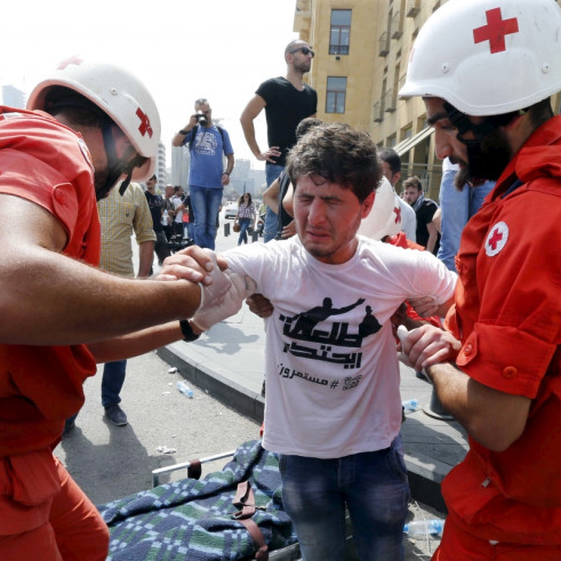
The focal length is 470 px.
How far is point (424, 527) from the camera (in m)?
2.94
